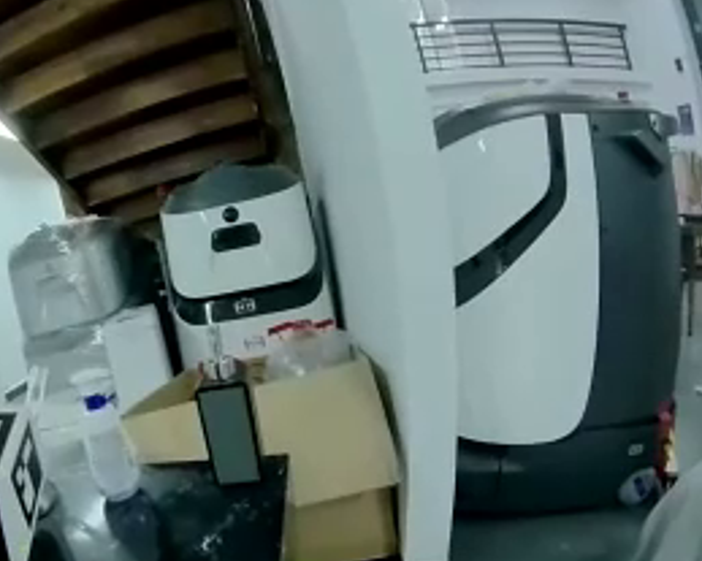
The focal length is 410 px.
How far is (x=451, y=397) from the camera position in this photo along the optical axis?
0.75 m

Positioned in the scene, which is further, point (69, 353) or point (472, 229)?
point (69, 353)

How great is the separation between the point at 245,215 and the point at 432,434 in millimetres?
884

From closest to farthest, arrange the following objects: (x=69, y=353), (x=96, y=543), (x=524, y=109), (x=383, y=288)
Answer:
(x=96, y=543), (x=383, y=288), (x=524, y=109), (x=69, y=353)

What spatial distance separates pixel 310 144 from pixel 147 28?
87.9 centimetres

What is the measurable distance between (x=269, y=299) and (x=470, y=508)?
2.819 feet

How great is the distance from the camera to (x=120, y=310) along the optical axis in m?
1.40

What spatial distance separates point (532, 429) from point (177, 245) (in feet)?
3.90

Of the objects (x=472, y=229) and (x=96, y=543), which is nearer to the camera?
(x=96, y=543)

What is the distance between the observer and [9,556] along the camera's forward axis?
0.13 m

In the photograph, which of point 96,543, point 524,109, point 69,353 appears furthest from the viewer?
point 69,353

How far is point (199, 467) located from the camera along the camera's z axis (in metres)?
0.47

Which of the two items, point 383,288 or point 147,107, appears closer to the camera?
point 383,288

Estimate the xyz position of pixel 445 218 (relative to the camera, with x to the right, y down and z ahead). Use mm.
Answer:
(154, -102, 721)

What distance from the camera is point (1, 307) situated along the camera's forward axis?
2587 mm

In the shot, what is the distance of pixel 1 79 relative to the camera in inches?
57.56

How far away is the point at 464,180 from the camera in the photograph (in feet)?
3.30

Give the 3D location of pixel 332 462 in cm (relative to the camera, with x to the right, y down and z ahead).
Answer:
(-2.1, 34.0, 74.7)

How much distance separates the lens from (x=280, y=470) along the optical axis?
18.02 inches

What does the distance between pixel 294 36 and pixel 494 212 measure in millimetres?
894

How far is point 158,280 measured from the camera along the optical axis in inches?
64.35

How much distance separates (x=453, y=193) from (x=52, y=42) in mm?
1712

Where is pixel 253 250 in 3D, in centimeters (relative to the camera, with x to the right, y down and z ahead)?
(-30.5, -10.2, 133.0)
